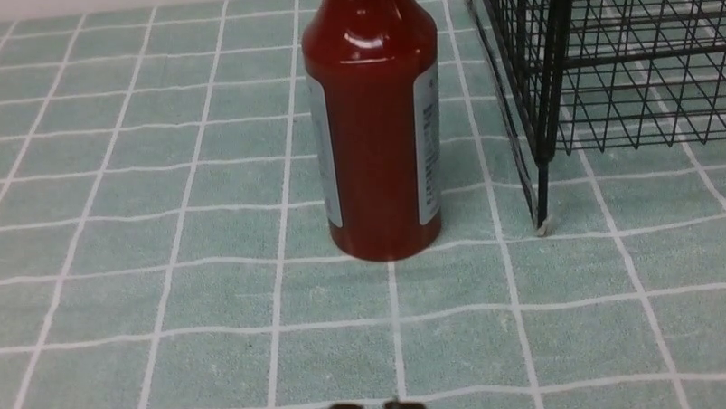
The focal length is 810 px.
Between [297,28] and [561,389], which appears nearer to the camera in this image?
[561,389]

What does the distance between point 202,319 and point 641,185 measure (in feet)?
0.70

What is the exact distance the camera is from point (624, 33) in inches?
19.61

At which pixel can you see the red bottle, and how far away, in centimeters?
(372, 115), 31.2 centimeters

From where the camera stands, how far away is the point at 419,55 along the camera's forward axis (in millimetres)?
306

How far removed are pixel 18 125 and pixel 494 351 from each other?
310mm

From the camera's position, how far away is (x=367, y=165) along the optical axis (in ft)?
1.07

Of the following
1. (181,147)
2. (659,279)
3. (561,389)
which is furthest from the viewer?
(181,147)

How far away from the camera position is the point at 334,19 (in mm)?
300

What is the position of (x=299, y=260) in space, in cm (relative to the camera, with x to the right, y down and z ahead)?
(-2.9, 2.5, 36.6)

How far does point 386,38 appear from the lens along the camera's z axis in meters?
0.30

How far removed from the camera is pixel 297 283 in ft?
1.17

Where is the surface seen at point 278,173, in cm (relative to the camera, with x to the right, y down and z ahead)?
(-4.3, -1.6, 41.7)

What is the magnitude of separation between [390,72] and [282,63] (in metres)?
0.21

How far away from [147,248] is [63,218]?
0.05 m

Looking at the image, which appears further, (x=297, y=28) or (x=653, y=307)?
(x=297, y=28)

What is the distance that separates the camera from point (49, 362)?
330mm

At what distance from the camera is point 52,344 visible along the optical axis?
33.8cm
